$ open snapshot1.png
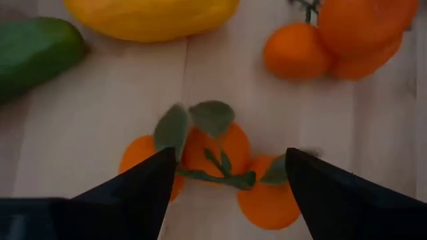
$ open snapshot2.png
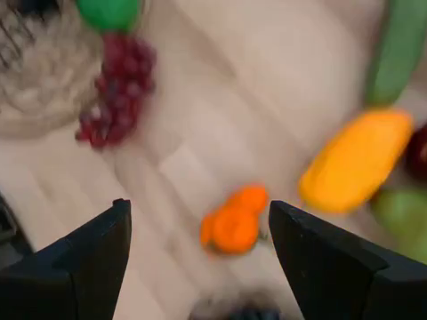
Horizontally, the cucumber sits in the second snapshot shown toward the right.
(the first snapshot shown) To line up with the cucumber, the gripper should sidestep left.
